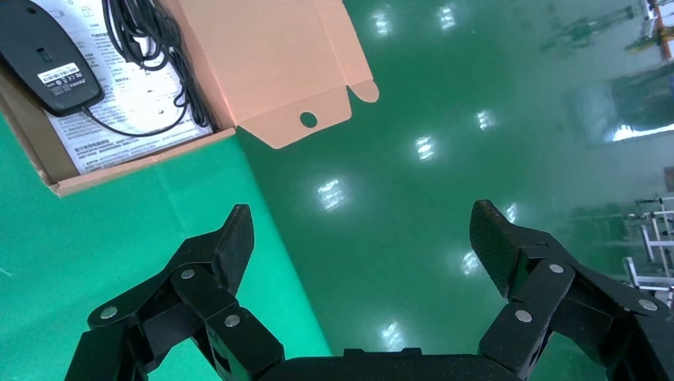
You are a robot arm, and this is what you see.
Query: is the sheet at (137, 101) more distant from the lens than the spot at (625, 357)
Reply YES or NO.
Result: YES
Query: depth check: the spot at (1, 121) vs the spot at (118, 15), which is farther
Result: The spot at (118, 15)
Query: In terms of distance to the camera, which is greater: the spot at (528, 358) or the spot at (63, 72)?
Result: The spot at (63, 72)
Query: The spot at (381, 255) — depth? No need to be exact.
Result: 22 inches
Query: How far does the camera sit from the spot at (104, 35)? No need to be exact.
Result: 14 inches
